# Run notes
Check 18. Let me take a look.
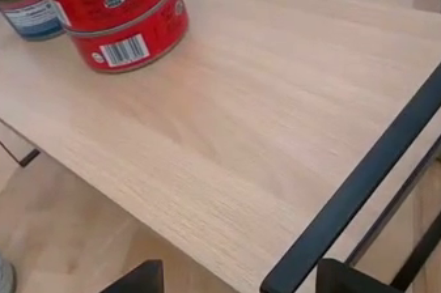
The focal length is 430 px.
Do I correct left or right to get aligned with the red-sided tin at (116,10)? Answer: left
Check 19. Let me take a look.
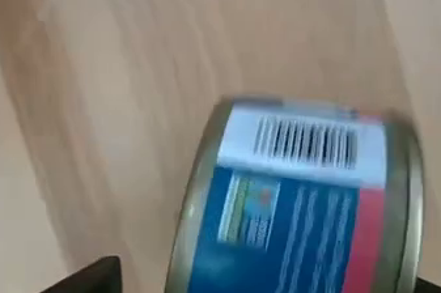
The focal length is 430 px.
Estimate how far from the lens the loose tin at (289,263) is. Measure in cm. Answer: 6.7 cm
